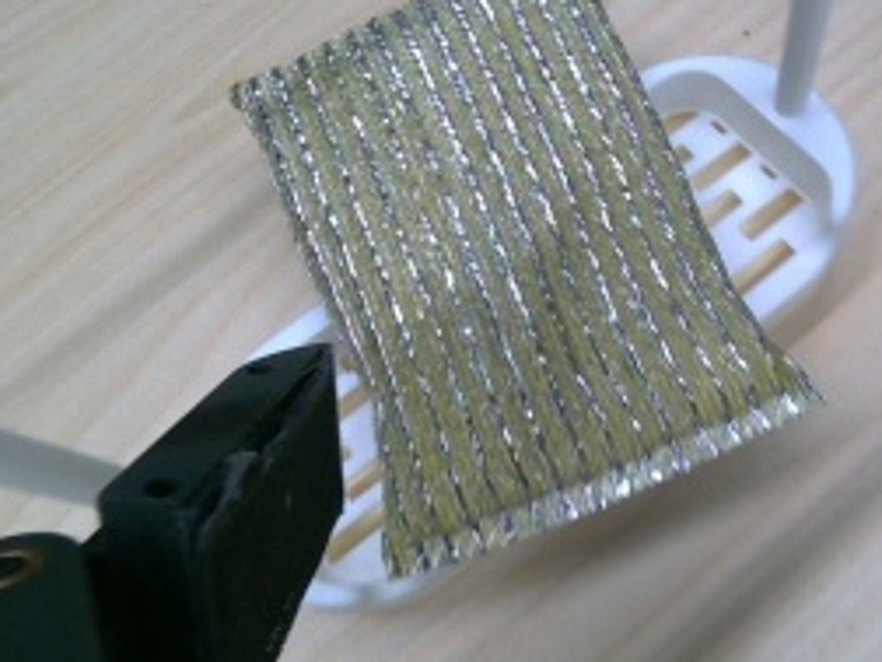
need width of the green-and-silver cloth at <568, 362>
about 8.0 centimetres
